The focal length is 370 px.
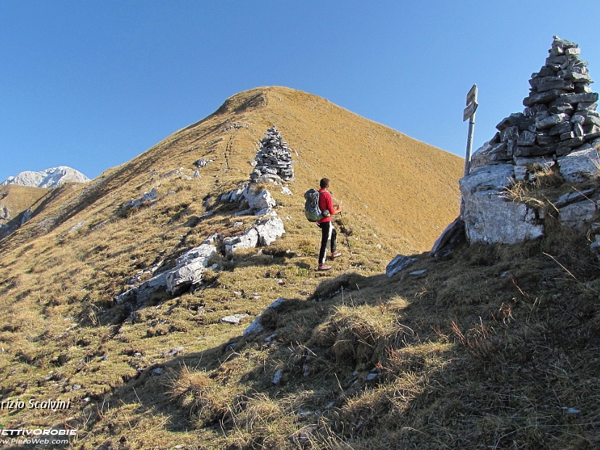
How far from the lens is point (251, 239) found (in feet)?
47.4

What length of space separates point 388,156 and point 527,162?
51.9 m

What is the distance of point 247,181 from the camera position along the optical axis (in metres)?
22.4

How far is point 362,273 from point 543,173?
5.89 metres

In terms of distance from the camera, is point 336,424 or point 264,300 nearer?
point 336,424

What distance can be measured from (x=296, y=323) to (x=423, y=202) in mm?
42603

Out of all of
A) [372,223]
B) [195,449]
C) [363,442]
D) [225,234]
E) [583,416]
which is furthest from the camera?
[372,223]

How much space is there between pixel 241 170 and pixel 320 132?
29059mm

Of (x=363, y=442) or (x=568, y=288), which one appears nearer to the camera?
(x=363, y=442)

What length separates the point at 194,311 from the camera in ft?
35.9

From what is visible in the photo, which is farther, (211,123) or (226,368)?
(211,123)

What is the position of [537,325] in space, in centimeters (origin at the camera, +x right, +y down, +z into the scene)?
(301, 127, 455)

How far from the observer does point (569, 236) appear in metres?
6.03

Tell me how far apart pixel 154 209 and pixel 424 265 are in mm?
18328

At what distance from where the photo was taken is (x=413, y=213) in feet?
139

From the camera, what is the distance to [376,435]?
402 cm

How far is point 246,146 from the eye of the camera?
119 feet

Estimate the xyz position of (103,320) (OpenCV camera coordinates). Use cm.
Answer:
(-640, 311, 1215)

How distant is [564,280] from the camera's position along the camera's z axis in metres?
5.26

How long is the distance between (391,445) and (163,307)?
9331 millimetres

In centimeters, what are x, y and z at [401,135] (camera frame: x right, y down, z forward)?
(1959, -1727, 7008)

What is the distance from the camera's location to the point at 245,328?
30.2 ft

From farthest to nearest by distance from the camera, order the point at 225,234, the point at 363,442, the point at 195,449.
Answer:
1. the point at 225,234
2. the point at 195,449
3. the point at 363,442
